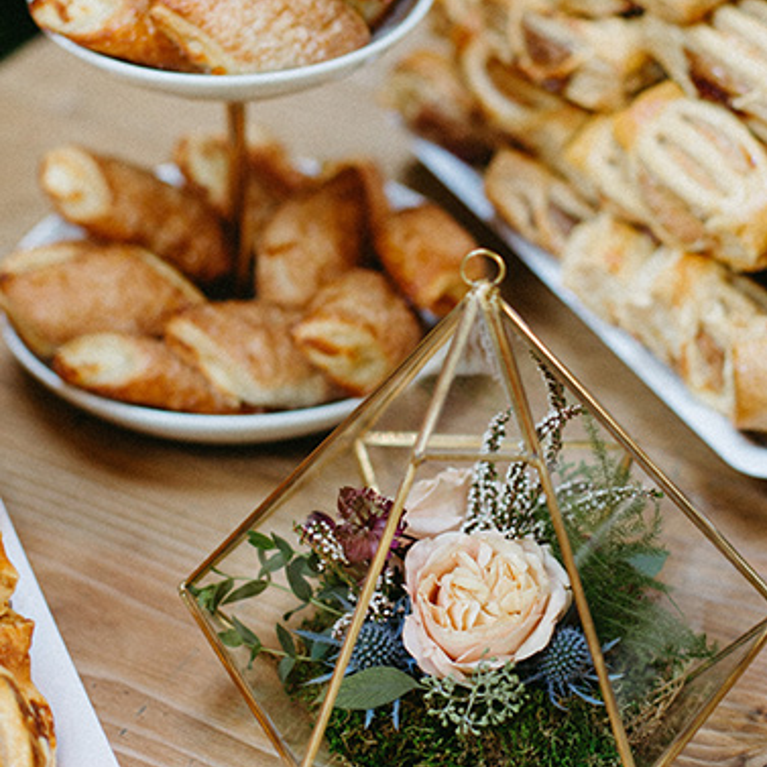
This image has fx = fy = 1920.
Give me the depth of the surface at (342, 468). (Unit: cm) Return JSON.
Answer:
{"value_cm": 64.8}
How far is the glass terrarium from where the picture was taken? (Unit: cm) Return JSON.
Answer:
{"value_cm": 63.1}
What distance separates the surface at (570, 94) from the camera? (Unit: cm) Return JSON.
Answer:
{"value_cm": 87.3}
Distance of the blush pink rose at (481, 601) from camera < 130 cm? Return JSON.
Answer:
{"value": true}
